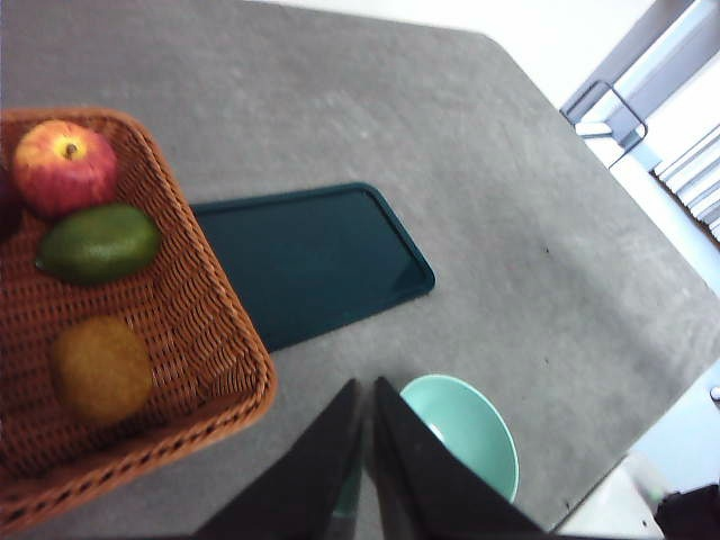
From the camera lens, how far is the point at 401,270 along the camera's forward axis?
0.567m

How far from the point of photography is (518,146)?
0.878 m

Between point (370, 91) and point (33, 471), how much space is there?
0.629m

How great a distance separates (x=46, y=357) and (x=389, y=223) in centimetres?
37.0

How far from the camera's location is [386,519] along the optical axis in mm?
109

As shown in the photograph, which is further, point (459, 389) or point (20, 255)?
point (459, 389)

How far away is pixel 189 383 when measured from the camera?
38.6 cm

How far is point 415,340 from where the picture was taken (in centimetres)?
52.3

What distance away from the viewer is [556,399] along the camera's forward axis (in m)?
0.567

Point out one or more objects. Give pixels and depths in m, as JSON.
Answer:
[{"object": "golden fruit", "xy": [100, 370], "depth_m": 0.321}, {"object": "dark green tray", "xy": [311, 260], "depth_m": 0.514}, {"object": "wicker basket", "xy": [215, 326], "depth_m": 0.379}]

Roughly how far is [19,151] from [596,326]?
2.153 ft

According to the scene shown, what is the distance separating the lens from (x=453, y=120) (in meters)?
0.826

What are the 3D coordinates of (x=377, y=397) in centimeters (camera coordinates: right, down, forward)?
(0.2, 2.8, 11.5)

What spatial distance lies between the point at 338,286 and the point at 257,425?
0.541 ft

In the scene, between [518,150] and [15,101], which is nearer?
[15,101]

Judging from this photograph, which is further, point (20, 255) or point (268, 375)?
point (20, 255)

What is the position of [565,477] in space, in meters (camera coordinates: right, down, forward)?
(0.195, 0.206, 0.510)

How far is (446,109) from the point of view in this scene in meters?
0.834
